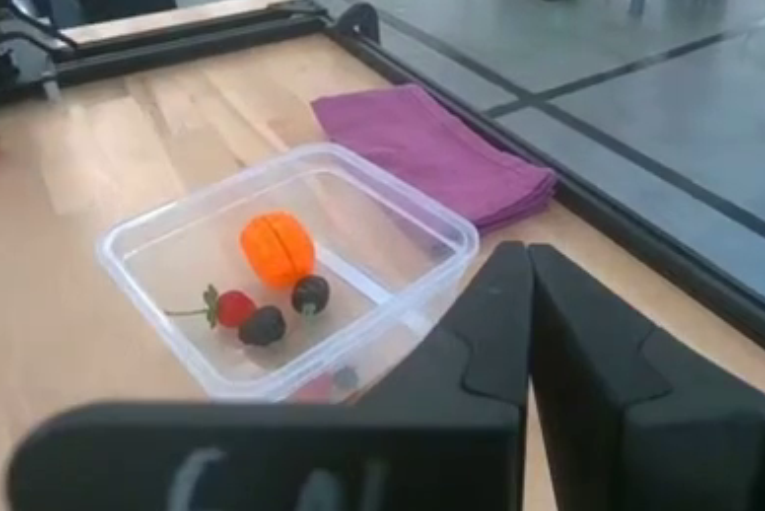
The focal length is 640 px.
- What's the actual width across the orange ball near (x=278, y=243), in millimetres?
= 39
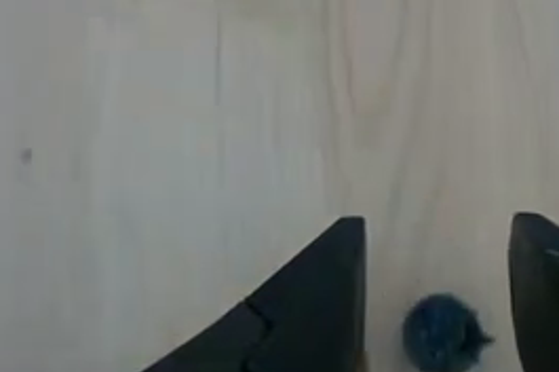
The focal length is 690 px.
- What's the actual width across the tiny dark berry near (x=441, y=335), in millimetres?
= 15
